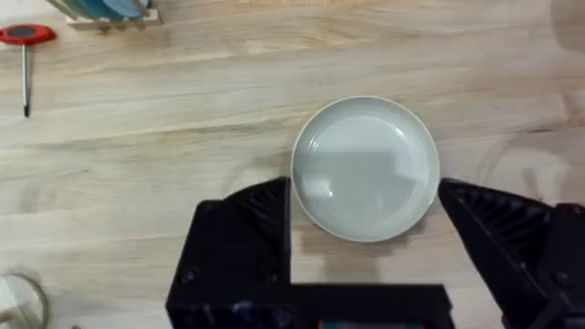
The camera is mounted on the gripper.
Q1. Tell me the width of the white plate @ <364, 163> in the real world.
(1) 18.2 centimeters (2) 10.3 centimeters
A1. 1

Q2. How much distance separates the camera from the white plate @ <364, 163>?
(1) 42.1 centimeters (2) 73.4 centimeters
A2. 1

